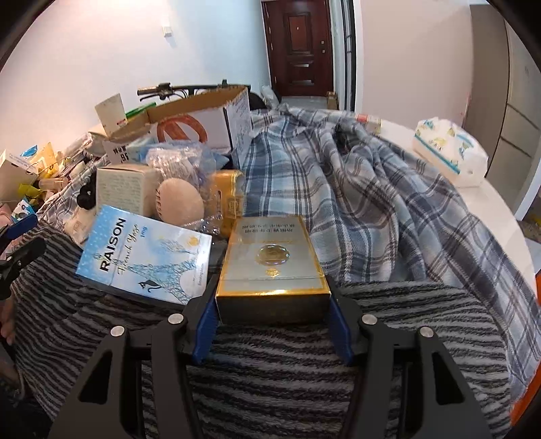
- true distance point (330, 342) to point (153, 170) (m): 0.171
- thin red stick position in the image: thin red stick not found
- 3D distance between the flat light-blue carton seen at (143, 252) and point (313, 332) (m): 0.112
